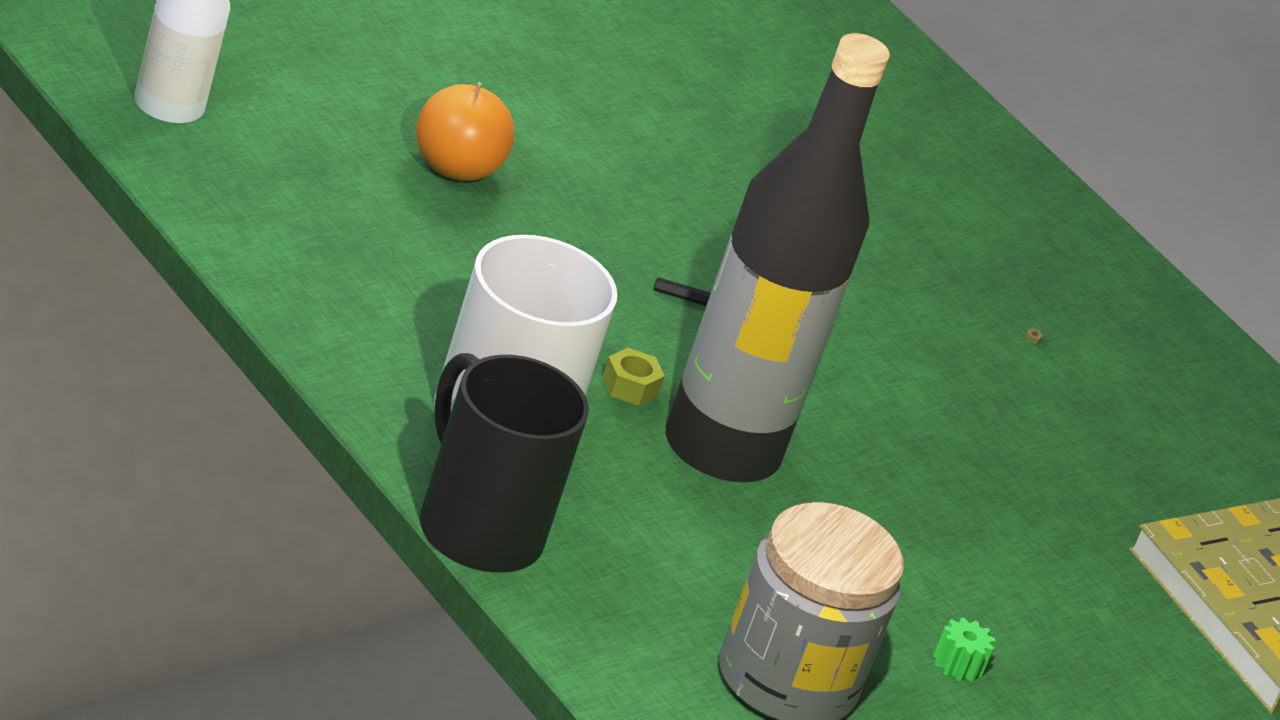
Which is more close to camera, the spot at pixel <422, 35> or the bottle at <780, 285>? bottle at <780, 285>
Which is more close to camera, the mug at <500, 459> or the spot at pixel <762, 130>? mug at <500, 459>
The jar at <812, 613> is less than 1 m from camera, true? True or false? false
What distance is the nut at <633, 376> from the camera at? Answer in metres. 2.66
From this vantage point, how far off is the spot at pixel <897, 611>? Answer in metres. 2.57
